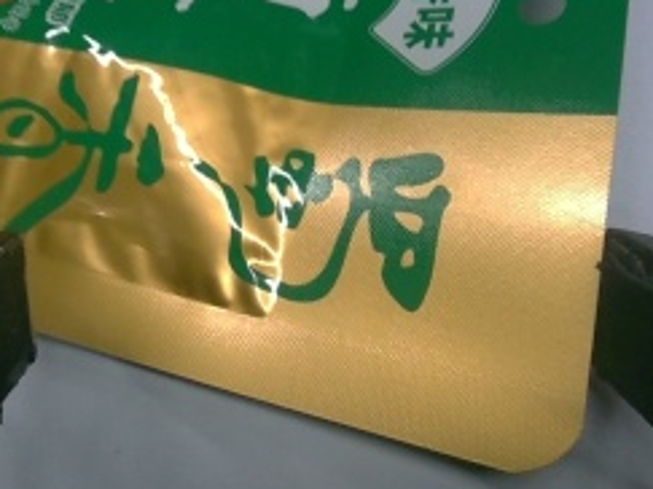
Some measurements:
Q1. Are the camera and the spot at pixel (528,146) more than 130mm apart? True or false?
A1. false

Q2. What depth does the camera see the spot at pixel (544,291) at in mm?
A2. From the lens, the spot at pixel (544,291) is about 98mm away.

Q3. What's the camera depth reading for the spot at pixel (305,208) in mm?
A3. The camera sees the spot at pixel (305,208) at a depth of 109mm.

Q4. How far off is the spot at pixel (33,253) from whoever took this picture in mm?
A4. The distance between the lens and the spot at pixel (33,253) is 109mm.

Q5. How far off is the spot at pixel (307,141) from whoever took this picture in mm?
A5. The range from the camera to the spot at pixel (307,141) is 113mm.

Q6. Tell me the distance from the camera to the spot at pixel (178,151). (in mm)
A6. The spot at pixel (178,151) is at a depth of 113mm.

